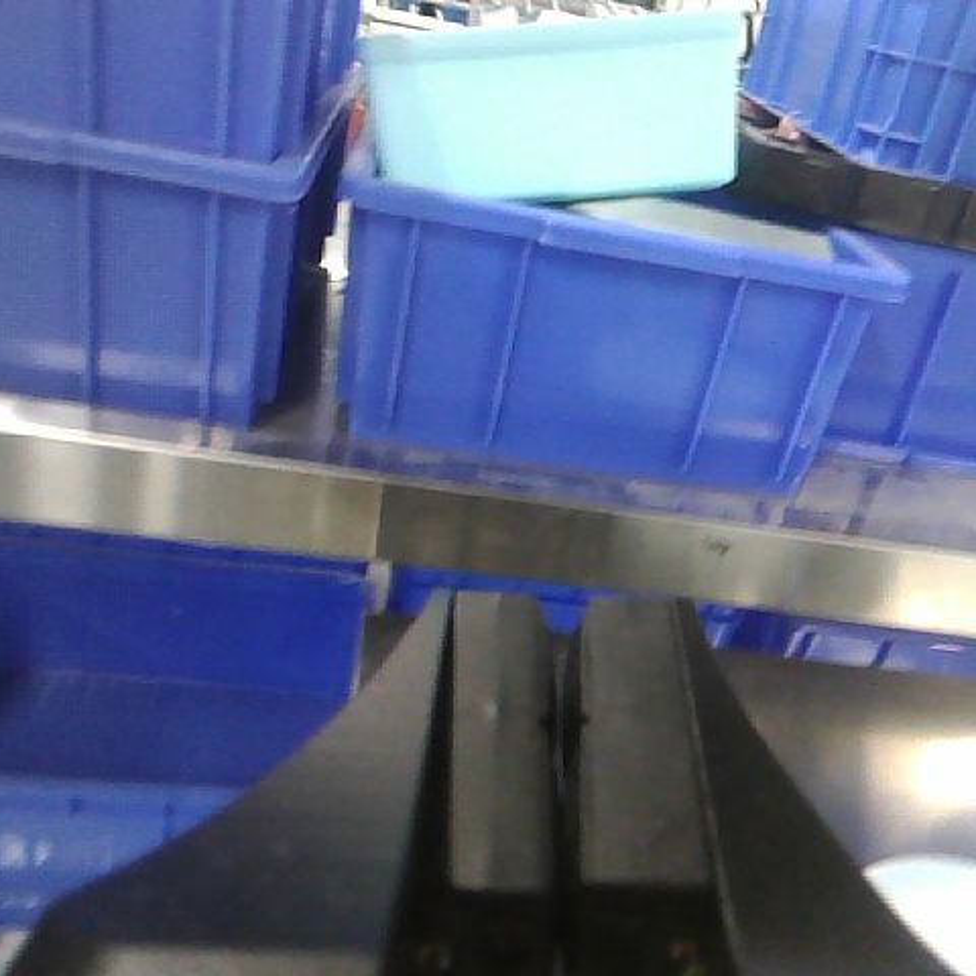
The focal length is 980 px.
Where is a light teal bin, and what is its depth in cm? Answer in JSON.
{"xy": [554, 104], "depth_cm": 57.6}
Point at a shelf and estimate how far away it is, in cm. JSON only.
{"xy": [511, 533], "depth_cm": 60.0}
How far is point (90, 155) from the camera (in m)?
0.498
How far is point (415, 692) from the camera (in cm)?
9.6
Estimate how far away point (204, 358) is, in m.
0.566
